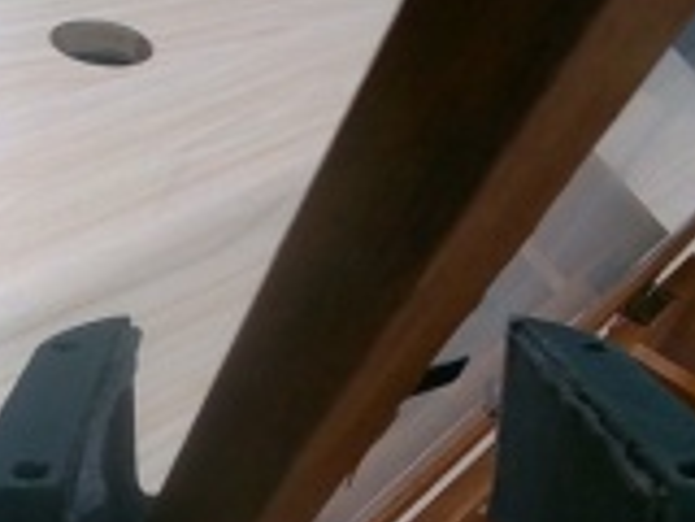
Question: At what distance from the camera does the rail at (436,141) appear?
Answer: Seen from the camera, the rail at (436,141) lies at a depth of 55 mm.

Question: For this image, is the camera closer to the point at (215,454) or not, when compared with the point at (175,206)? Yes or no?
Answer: yes

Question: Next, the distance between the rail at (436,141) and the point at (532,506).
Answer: Measured point to point, the rail at (436,141) and the point at (532,506) are 44 mm apart.

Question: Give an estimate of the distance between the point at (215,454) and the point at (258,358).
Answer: The segment joining the point at (215,454) and the point at (258,358) has a length of 10 mm.

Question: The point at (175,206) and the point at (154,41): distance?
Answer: Going straight from the point at (175,206) to the point at (154,41) covers 146 mm.

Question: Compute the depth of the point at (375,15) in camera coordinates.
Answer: The depth of the point at (375,15) is 568 mm.

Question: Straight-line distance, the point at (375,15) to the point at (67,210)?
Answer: The direct distance between the point at (375,15) and the point at (67,210) works out to 286 mm.

